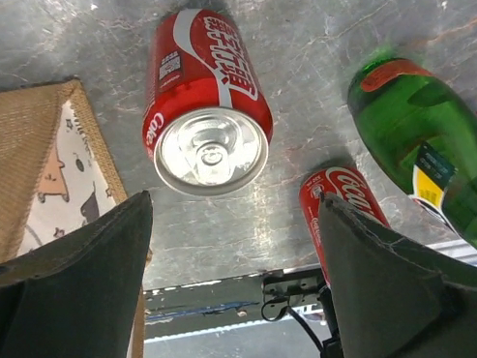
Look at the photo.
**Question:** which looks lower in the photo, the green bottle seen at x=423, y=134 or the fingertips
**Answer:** The fingertips.

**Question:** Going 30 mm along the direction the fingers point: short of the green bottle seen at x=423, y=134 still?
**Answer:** Yes.

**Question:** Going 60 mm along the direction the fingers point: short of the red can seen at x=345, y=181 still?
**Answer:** Yes.

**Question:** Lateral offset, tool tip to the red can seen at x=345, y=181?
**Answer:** Right by 3.8 in.

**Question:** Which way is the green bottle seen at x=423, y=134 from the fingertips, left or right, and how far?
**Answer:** Right by 4.4 in.

